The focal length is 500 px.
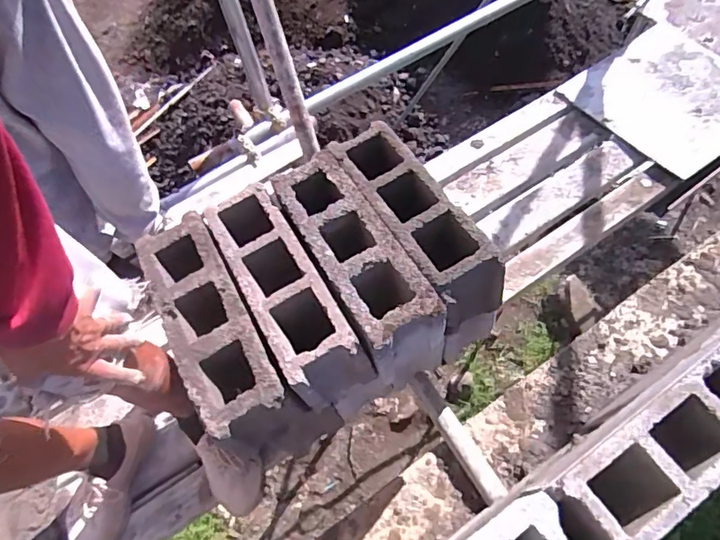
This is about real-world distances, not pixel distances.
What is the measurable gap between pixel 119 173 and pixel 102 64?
0.235 meters

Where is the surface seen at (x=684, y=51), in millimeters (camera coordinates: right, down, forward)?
(1081, -730, 1644)

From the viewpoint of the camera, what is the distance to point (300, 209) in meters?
0.943

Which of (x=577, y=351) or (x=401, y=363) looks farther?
(x=577, y=351)

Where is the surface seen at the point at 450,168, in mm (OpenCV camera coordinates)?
(285, -322, 1567)

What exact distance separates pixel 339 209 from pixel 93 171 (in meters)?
0.568

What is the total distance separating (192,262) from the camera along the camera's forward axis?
0.925 metres

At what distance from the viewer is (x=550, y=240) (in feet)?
4.426

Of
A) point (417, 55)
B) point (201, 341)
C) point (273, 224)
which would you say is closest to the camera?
point (201, 341)

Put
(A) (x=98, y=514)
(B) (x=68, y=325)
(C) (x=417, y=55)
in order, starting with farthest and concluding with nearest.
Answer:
(C) (x=417, y=55)
(A) (x=98, y=514)
(B) (x=68, y=325)

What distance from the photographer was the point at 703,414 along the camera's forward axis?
0.740m

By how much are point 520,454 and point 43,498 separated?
1082mm

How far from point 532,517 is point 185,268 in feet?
2.309

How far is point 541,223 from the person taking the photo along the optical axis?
1.390 meters

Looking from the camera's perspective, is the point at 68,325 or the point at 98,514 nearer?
the point at 68,325

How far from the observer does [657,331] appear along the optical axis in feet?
4.292

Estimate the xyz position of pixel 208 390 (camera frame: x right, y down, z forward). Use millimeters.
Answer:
(-240, 192, 795)

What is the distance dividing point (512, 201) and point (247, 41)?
0.894 meters

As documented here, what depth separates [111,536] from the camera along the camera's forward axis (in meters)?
1.046

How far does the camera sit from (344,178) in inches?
38.16

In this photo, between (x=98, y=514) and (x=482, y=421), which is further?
(x=482, y=421)

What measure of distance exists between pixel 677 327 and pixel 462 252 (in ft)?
2.738

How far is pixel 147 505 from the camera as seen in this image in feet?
3.578
